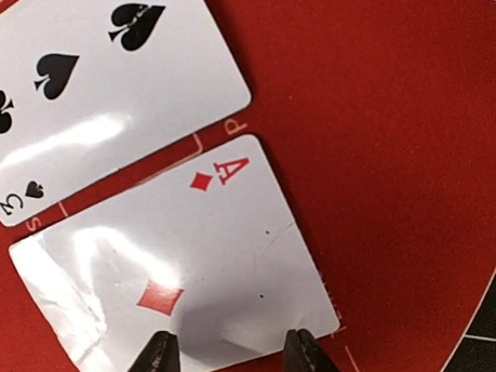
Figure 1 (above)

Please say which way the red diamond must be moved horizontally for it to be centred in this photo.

Right

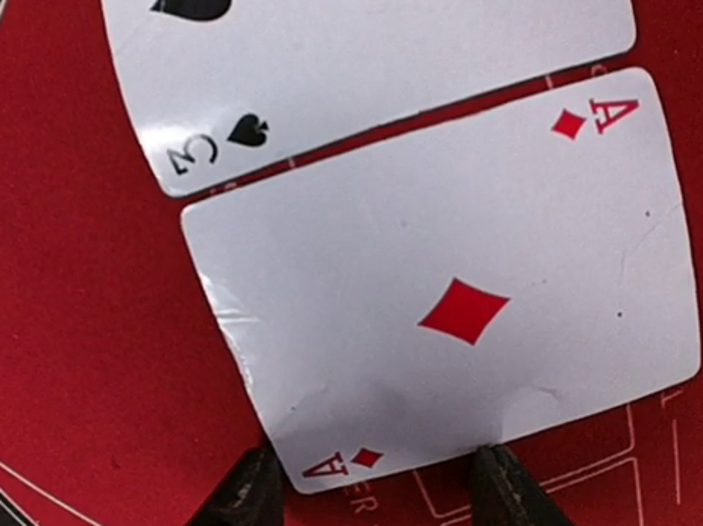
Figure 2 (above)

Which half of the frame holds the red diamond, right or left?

Right

